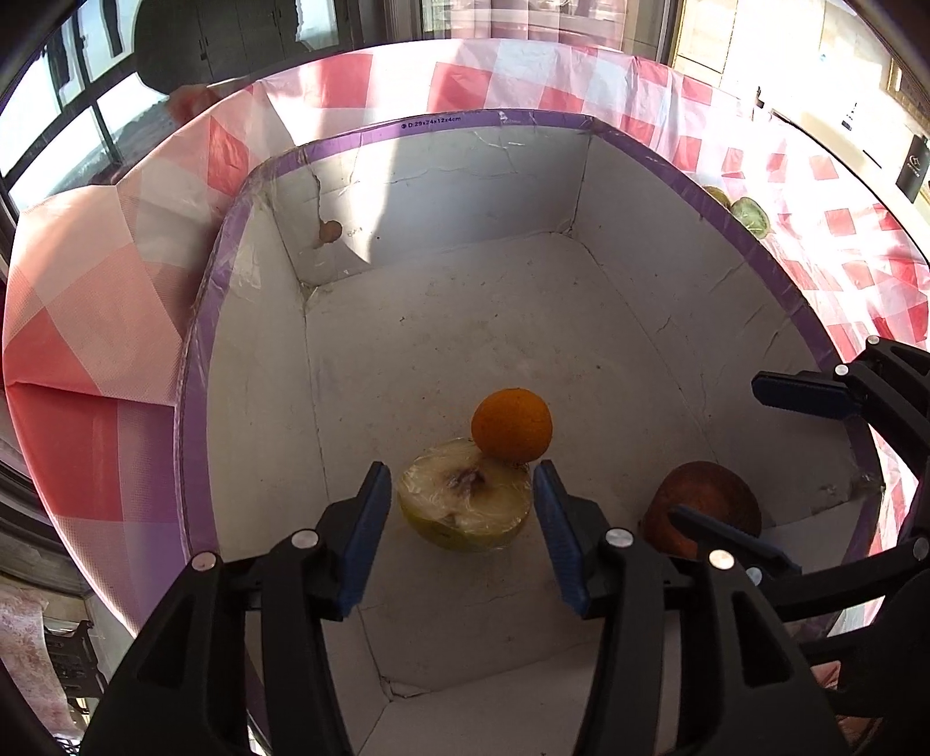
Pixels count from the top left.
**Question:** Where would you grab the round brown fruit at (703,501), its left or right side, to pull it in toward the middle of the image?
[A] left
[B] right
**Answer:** A

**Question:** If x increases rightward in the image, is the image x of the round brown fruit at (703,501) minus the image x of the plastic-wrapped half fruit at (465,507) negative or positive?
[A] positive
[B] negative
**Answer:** A

